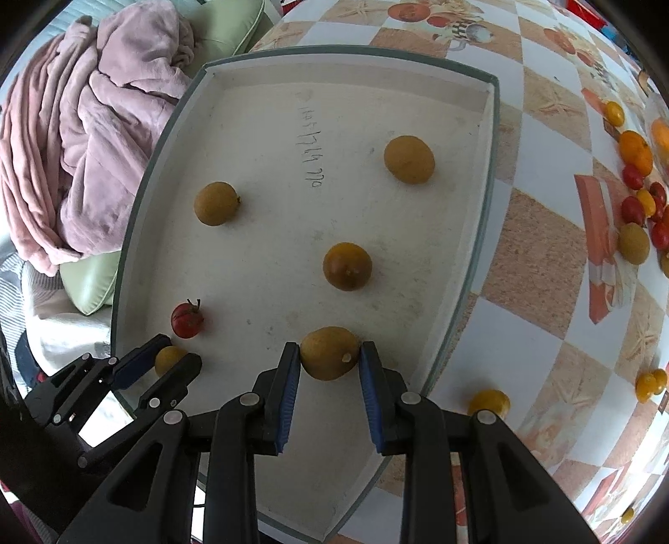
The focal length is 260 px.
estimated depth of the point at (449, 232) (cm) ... 12
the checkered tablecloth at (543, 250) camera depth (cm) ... 10
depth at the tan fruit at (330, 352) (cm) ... 11
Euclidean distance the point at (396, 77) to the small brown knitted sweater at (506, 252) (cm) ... not in this picture
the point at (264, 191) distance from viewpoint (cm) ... 14
